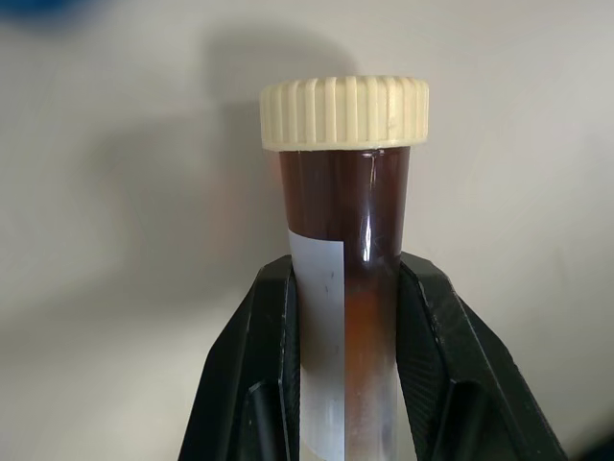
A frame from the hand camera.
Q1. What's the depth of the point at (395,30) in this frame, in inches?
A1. 3.7 inches

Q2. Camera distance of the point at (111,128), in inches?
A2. 3.6 inches

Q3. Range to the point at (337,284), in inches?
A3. 3.0 inches

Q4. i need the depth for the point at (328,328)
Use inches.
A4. 3.2 inches

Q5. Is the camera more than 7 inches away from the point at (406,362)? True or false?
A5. false

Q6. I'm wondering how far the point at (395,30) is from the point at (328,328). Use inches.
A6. 3.0 inches

